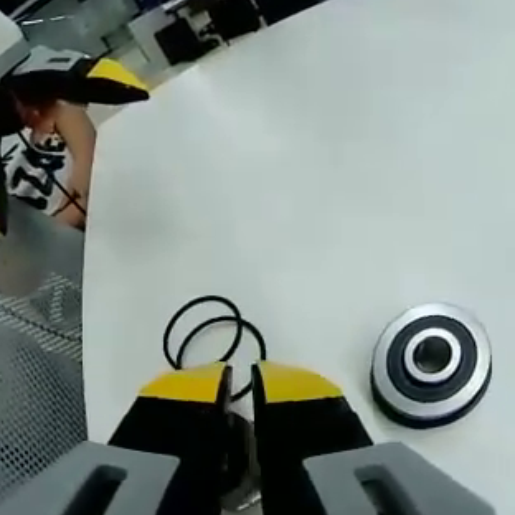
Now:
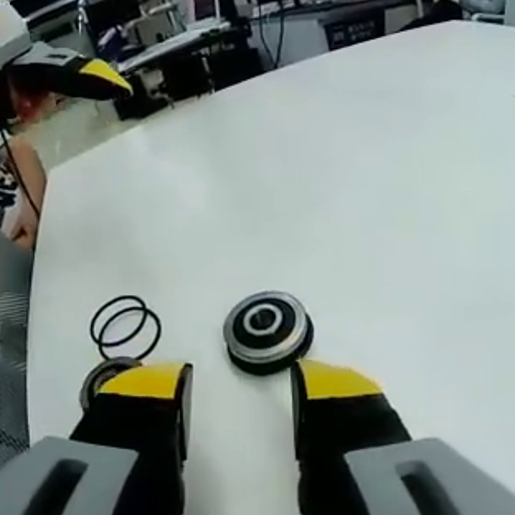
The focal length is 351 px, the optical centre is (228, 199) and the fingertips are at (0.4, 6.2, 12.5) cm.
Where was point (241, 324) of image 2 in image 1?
[399, 360]
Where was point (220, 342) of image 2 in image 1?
[362, 378]
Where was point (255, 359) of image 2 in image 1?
[421, 415]
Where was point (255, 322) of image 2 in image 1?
[419, 359]
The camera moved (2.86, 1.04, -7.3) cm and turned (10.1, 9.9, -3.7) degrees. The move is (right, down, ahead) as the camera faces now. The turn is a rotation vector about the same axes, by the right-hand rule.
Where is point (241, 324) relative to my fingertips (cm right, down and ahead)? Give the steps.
In image 1: (399, 360)
Lens distortion: too large to triangulate
Depth by eye ≈ 16.5 cm
Right of the camera ≈ 0.7 cm
Down from the camera ≈ 6.2 cm
Offset = (right, down, depth) - fingertips = (0.7, 6.2, 16.5) - (0.4, 6.2, 12.5) = (0.3, 0.0, 4.0) cm
Between the fingers? no
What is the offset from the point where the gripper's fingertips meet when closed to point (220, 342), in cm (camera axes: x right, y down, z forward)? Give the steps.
In image 1: (362, 378)
Lens distortion: too large to triangulate
Depth by eye ≈ 18.0 cm
Right of the camera ≈ -0.4 cm
Down from the camera ≈ 7.8 cm
Offset = (right, down, depth) - fingertips = (-0.4, 7.8, 18.0) - (0.4, 6.2, 12.5) = (-0.8, 1.6, 5.5) cm
Between the fingers? no
